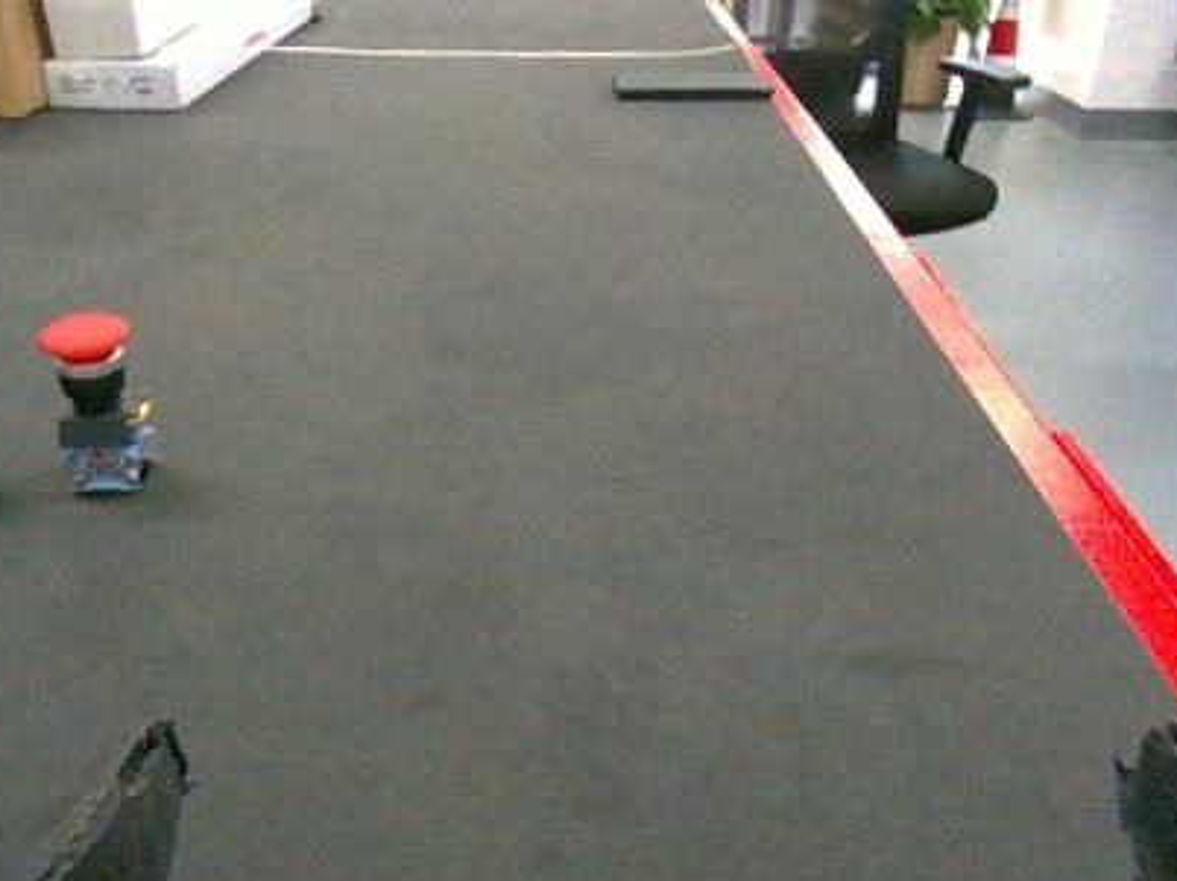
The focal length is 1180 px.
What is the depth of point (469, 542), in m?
0.518
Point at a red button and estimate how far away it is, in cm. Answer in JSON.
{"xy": [80, 338], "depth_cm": 51.0}
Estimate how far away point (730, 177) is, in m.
1.009
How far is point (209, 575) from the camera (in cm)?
49.2
